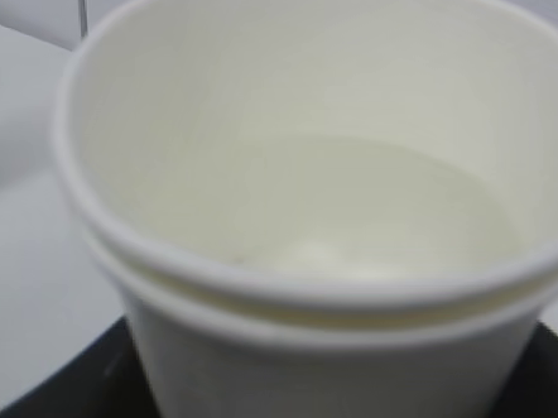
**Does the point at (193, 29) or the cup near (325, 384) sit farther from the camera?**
the point at (193, 29)

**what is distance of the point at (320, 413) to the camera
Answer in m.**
0.070 meters

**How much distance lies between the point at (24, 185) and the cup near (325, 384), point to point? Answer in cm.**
27.0 centimeters

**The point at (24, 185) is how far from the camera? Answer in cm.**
30.3 centimeters

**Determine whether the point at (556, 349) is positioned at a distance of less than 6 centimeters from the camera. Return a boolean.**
false

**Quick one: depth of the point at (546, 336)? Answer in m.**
0.096 meters

